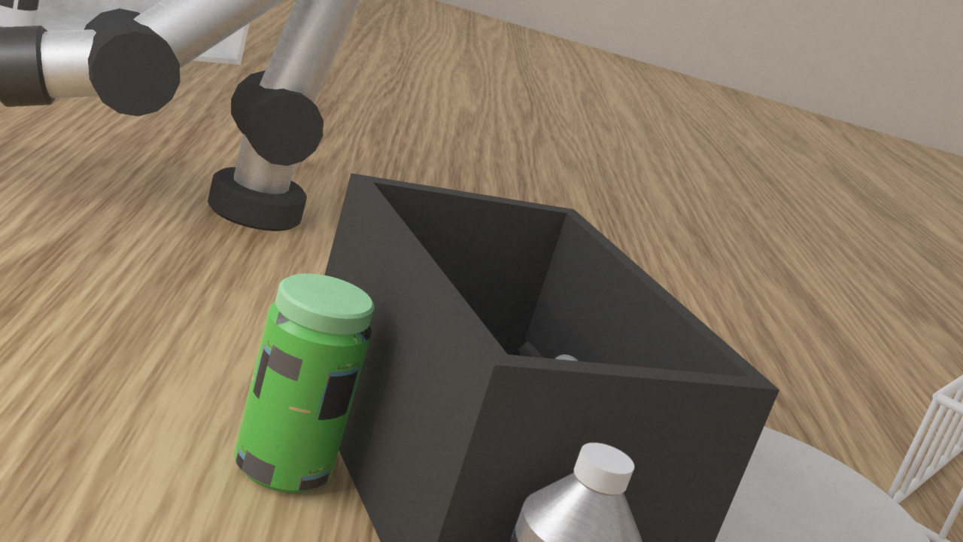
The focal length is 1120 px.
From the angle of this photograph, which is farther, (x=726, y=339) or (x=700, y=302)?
(x=700, y=302)

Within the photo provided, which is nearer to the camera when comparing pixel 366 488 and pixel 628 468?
pixel 628 468

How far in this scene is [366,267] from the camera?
2.652 ft

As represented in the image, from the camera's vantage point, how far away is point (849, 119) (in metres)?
3.381

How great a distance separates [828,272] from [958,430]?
23.82 inches

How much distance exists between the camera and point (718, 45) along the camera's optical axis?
3.303 meters

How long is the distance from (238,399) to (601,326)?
28.0 cm

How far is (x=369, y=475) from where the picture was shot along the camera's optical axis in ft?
2.484

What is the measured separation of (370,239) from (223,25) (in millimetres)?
352

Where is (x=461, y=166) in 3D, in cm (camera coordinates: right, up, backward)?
(-2.9, 15.2, -163.9)

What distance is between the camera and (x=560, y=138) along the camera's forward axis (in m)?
2.013

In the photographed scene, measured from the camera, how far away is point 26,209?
1.051 metres

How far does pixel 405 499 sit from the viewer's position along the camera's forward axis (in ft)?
2.289

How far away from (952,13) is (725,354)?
2931mm

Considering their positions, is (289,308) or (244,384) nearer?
(289,308)

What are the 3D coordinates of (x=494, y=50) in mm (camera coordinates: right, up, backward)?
(32, 535, -2725)

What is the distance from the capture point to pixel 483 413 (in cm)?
62.3
